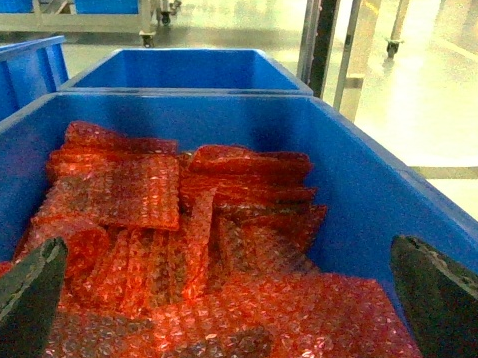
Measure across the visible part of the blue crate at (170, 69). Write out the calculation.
Real span ~ 35.4 cm
Opposite edges: (89, 68), (289, 72)
Apparent span = sqrt((289 - 89)**2 + (72 - 68)**2) = 200 px
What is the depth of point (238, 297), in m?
0.266
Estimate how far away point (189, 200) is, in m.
0.414
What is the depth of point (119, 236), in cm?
34.8
